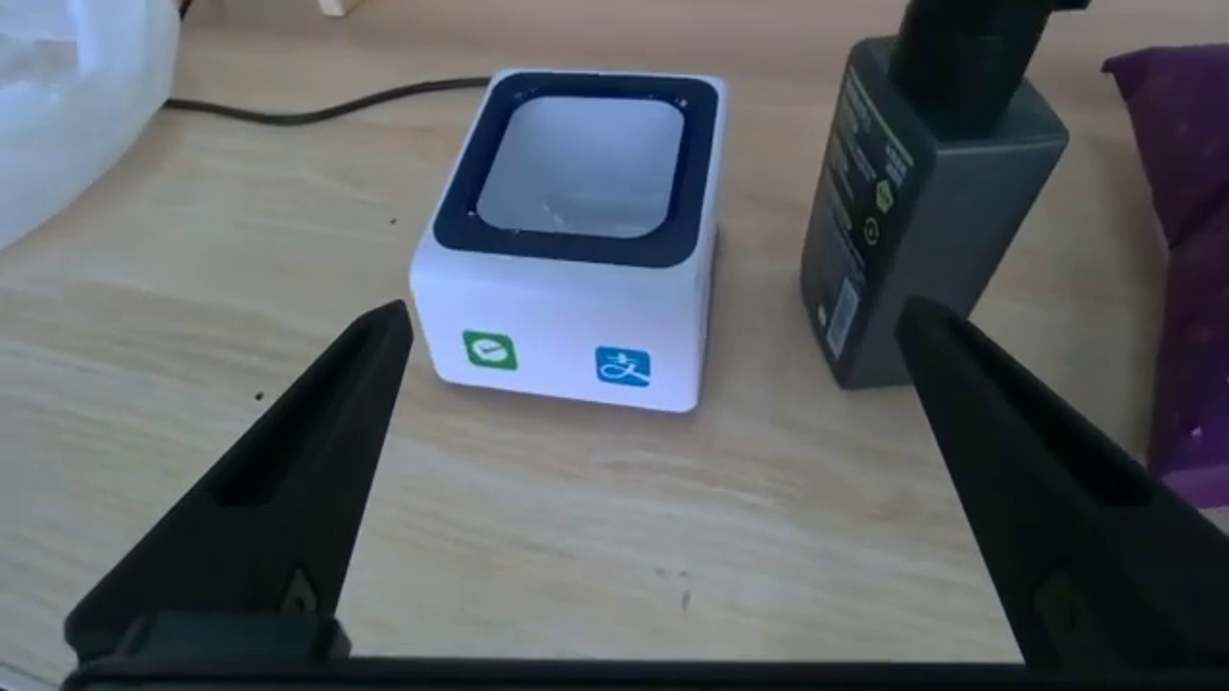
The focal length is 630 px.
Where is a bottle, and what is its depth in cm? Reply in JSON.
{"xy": [949, 133], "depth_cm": 14.7}
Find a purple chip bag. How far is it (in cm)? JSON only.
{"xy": [1172, 77], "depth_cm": 25.1}
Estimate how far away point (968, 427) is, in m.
0.097
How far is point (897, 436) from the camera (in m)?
0.212
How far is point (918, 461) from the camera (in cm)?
20.6
